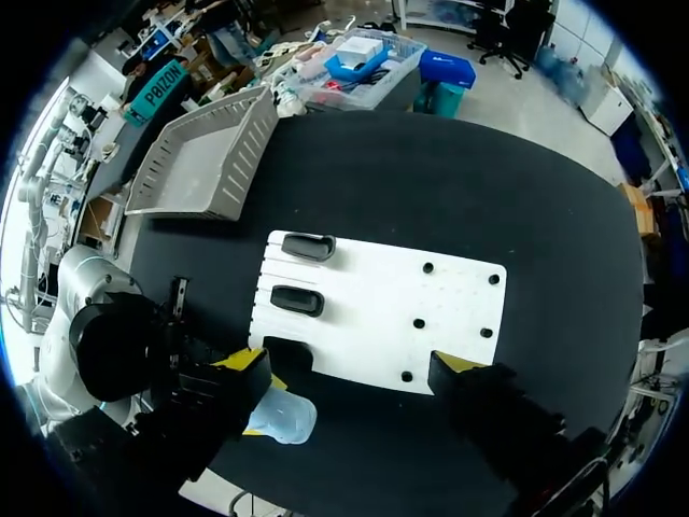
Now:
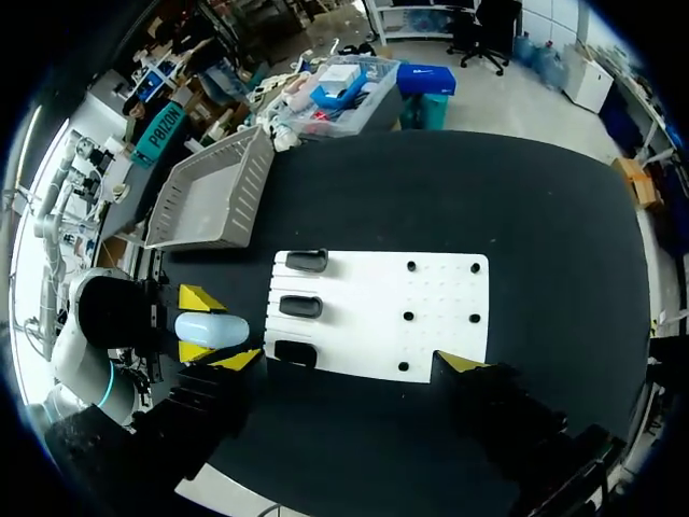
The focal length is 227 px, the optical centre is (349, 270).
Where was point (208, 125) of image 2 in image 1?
[209, 87]
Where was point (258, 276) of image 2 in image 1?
[247, 256]
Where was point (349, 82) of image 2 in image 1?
[369, 56]
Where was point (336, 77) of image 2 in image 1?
[356, 48]
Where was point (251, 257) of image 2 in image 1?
[240, 234]
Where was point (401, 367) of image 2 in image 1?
[404, 377]
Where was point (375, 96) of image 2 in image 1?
[395, 75]
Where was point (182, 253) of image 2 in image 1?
[163, 221]
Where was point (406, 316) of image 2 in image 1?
[416, 323]
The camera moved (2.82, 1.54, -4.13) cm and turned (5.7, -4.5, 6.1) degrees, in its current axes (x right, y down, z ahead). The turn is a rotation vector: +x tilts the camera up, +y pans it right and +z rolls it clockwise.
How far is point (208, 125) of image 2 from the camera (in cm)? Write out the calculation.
Match in image 1: (209, 87)
Lens distortion: too large to triangulate
Depth ≈ 166.1 cm
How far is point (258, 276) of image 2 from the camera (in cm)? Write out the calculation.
Match in image 1: (247, 256)
Lens distortion: too large to triangulate
Depth ≈ 34.7 cm
